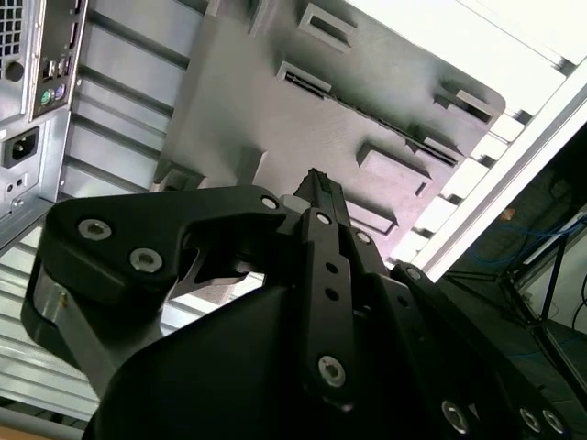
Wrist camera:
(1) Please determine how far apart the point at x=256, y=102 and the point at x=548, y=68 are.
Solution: roughly 20.6 centimeters
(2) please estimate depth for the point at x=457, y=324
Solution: Close to 10.6 centimeters.
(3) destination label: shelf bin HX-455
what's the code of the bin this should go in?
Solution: it should go in bin HX-455.
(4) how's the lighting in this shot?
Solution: uneven, with blown-out bright areas and dark shadows
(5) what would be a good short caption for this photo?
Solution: black gripper over a grey plastic panel
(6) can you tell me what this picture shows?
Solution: a black robot gripper with metal screws is in front of a grey plastic panel with raised slots, with ribbed metal and some computer-style ports at the left and a dark area with cables at the right.
